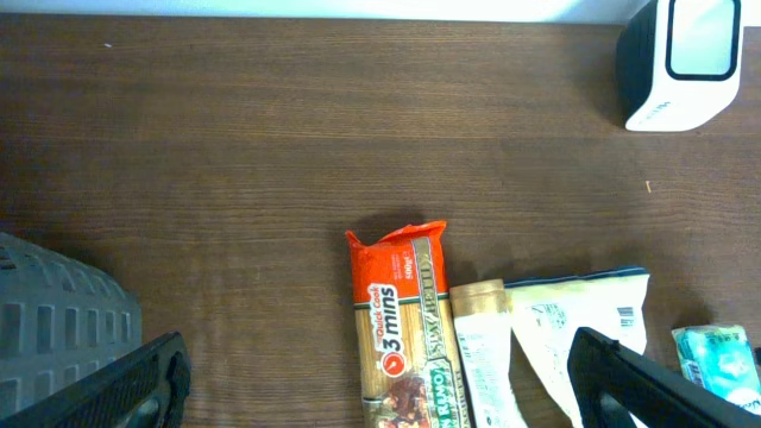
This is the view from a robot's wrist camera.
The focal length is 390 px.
Prompt: whats the distance gripper tips -> the gray slotted basket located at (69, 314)
Response: 23.8 cm.

Prompt: Quick one: gripper-relative move to the packet located at (413, 386), all three components?
Response: 2.6 cm to the right, 19.0 cm down and 14.7 cm forward in the gripper frame.

